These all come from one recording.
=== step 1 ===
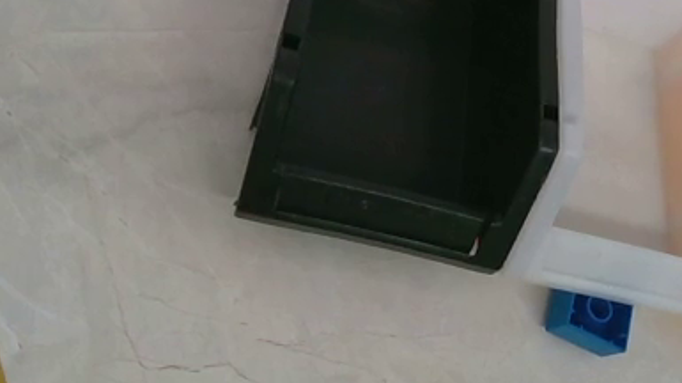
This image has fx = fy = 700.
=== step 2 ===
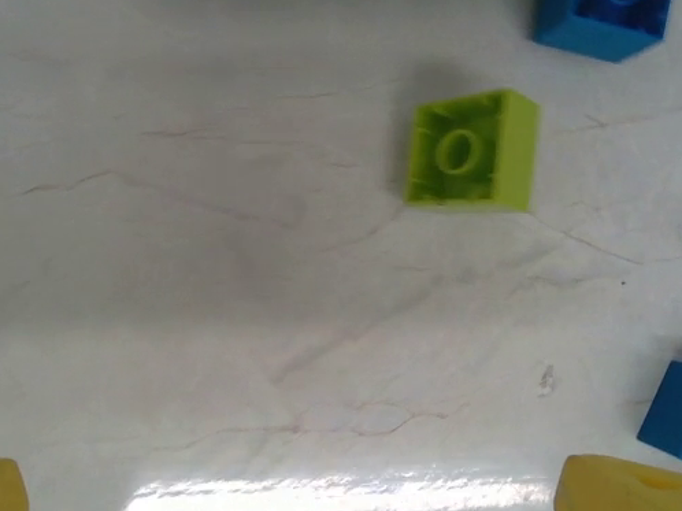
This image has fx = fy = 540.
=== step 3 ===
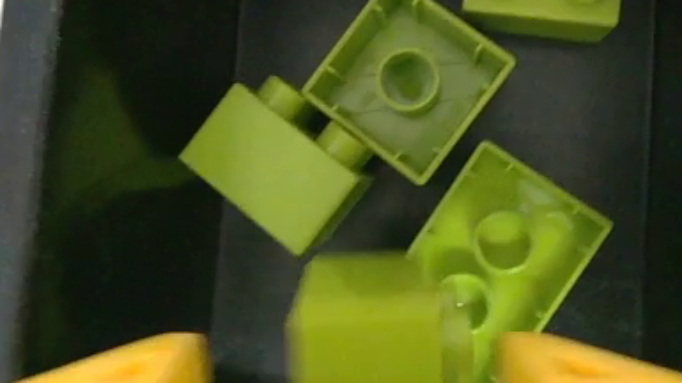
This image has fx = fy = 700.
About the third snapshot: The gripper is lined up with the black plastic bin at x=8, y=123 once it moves 4.8cm left and 2.7cm up.
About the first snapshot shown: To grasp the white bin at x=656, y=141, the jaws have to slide right.
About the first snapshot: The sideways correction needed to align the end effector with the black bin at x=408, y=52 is 3.5cm right.
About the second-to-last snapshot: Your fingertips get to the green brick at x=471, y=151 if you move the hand 5.3cm right, 3.8cm up and 8.8cm forward.
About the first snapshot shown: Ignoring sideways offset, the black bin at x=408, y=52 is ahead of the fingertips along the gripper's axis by 28.6cm.
